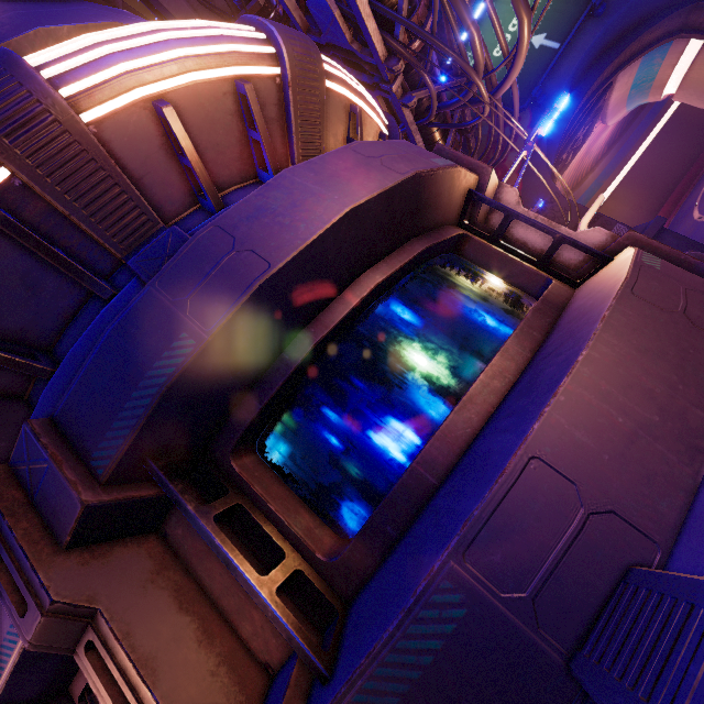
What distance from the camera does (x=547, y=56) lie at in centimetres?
1977

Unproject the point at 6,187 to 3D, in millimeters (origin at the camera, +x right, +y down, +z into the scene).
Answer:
(-2240, -1065, 2279)

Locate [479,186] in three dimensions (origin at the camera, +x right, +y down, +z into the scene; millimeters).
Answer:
(1448, -1887, 4012)

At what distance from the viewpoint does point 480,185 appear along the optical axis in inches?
158

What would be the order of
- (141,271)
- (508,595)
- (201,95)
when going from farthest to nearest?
(201,95), (141,271), (508,595)

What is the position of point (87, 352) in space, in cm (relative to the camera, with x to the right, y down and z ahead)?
(-188, 0, 250)

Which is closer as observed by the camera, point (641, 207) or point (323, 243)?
point (323, 243)

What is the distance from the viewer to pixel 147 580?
7.21 feet

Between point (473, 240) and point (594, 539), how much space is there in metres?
3.05

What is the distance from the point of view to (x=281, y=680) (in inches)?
76.0

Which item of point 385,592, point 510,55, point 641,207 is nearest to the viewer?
point 385,592

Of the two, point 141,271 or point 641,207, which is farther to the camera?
point 641,207

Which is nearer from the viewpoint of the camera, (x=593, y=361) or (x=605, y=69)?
(x=593, y=361)

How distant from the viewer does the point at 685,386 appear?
177cm

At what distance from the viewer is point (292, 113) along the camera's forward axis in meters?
3.40

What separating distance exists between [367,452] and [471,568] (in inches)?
41.8

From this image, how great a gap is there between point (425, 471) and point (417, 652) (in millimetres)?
884

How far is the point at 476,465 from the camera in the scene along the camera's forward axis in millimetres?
1874

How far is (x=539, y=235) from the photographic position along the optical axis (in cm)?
420

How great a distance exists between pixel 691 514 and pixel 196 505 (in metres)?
2.45

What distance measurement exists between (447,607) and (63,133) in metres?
3.47

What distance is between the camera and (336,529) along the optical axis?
245 cm

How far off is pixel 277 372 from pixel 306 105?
2.76m
